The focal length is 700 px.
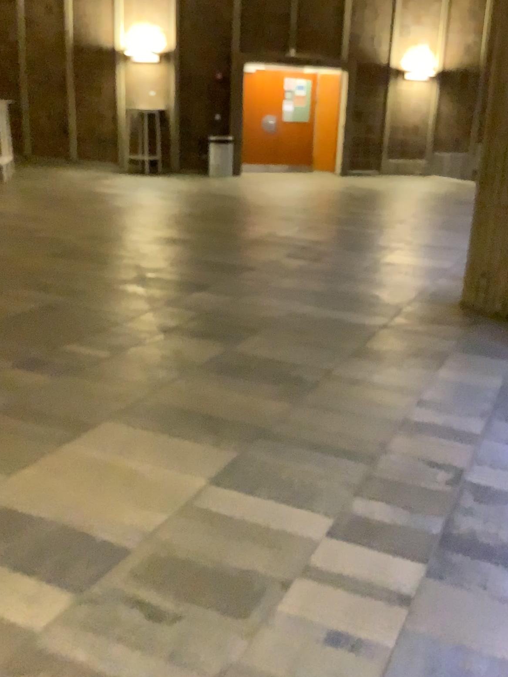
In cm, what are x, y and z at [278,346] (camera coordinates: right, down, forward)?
(13, 4, 368)

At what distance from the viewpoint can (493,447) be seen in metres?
2.64

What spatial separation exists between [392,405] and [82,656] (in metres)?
1.76

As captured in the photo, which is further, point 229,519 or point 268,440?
point 268,440

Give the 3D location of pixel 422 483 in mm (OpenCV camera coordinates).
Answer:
(565, 488, 2362)

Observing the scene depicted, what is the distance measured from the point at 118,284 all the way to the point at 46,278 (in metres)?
0.54

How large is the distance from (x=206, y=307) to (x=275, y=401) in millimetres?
1447

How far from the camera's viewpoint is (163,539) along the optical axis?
6.64ft

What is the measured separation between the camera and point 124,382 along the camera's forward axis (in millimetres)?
3168

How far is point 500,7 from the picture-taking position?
4.10m

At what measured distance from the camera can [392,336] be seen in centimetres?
388

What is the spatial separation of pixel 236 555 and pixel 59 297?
289 cm

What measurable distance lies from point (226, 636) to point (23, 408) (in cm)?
155

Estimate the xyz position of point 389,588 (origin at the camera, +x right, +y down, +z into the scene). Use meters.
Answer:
(0.35, 0.65, 1.84)

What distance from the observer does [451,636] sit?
66.7 inches

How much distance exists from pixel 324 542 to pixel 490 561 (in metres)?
0.46

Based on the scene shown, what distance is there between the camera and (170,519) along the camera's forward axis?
83.7 inches

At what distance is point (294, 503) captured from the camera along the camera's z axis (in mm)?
2233

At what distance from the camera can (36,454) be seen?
8.23ft
